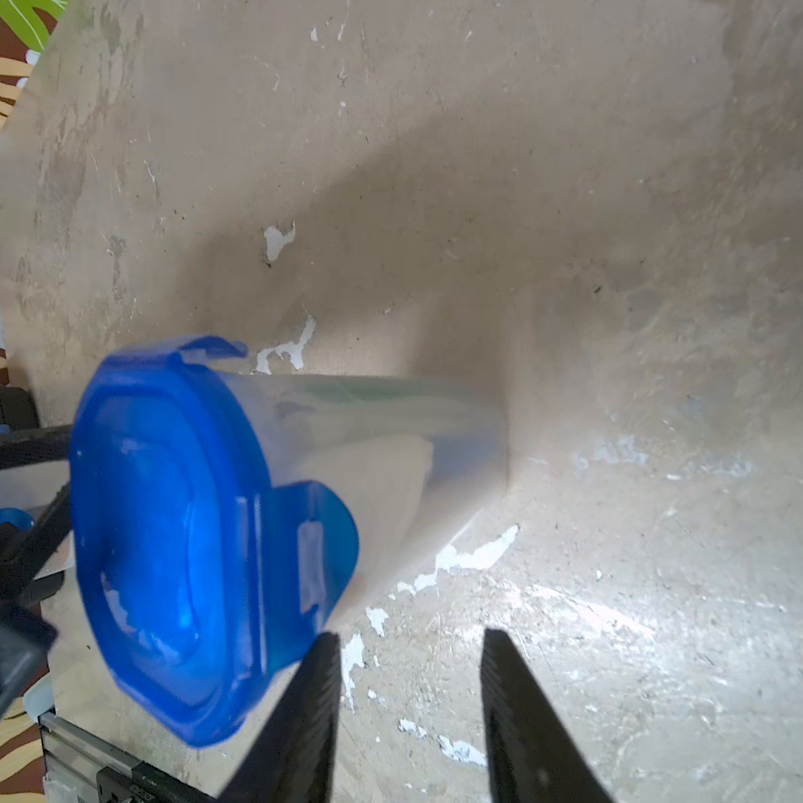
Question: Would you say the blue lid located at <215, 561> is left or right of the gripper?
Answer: left

